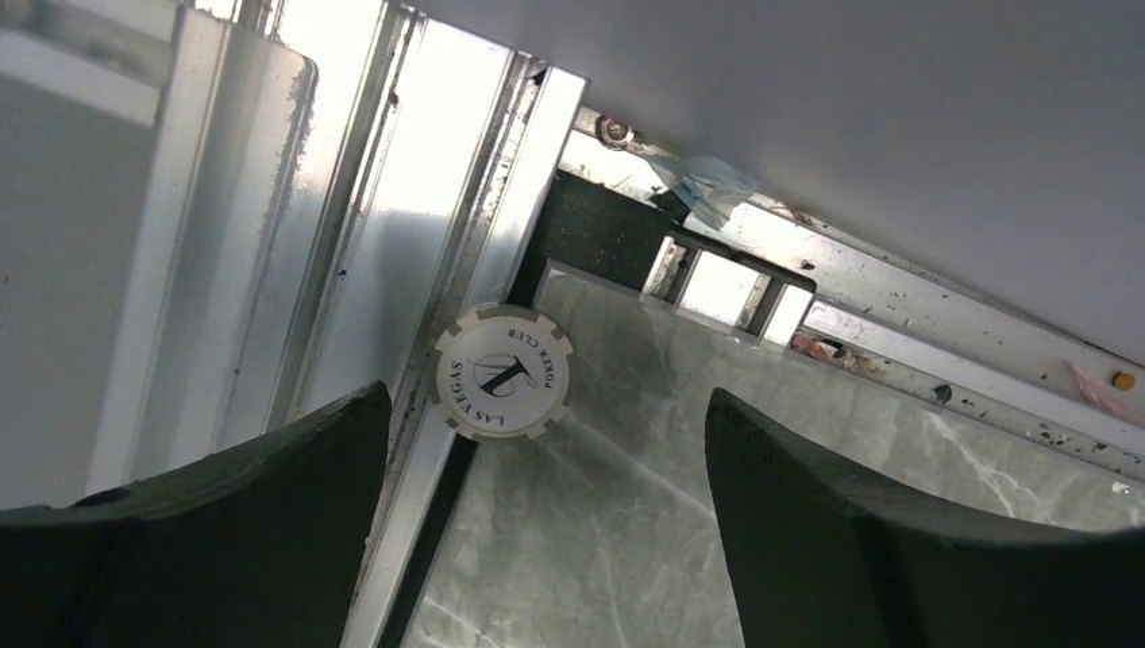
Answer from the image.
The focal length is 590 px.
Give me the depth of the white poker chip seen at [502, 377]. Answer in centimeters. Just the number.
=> 15.9
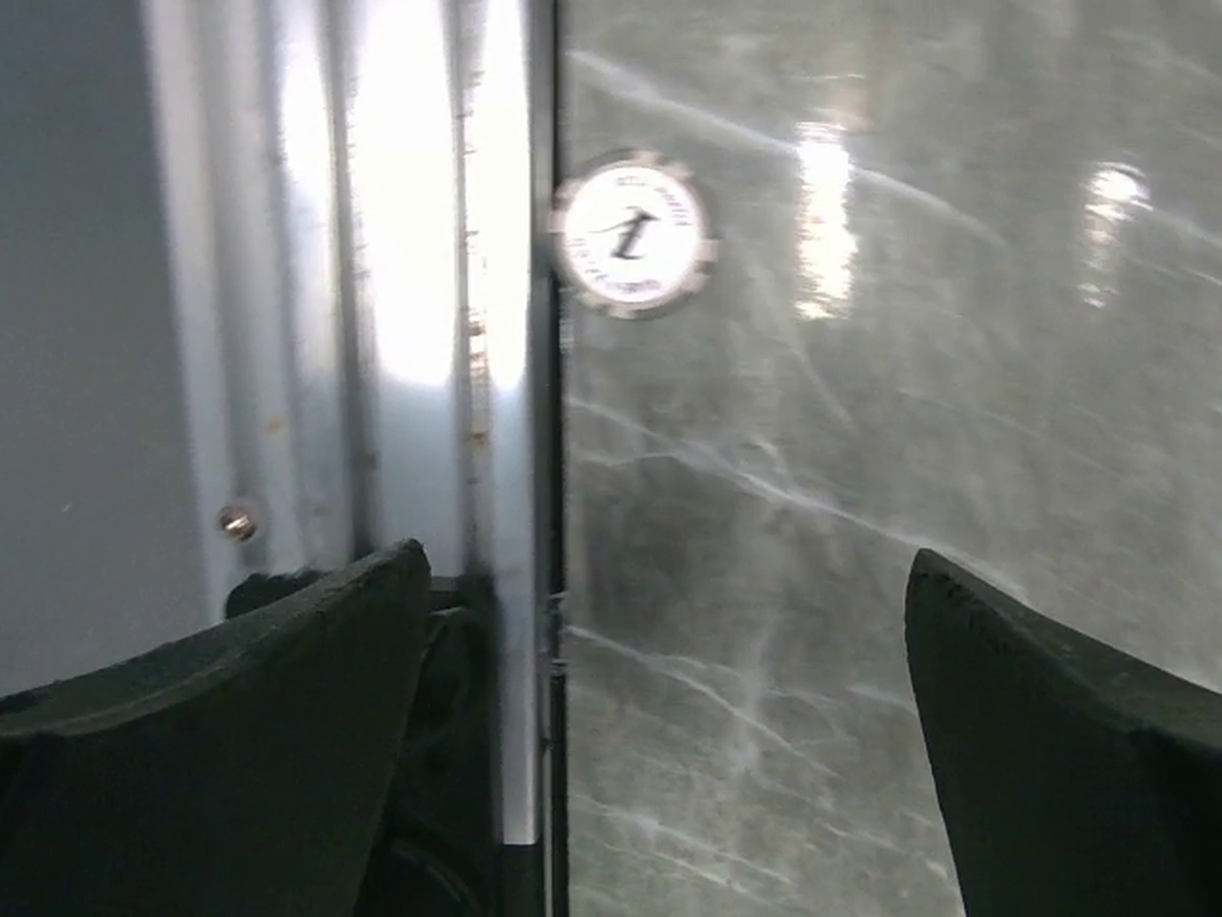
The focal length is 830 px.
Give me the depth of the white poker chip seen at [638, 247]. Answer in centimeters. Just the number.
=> 20.2
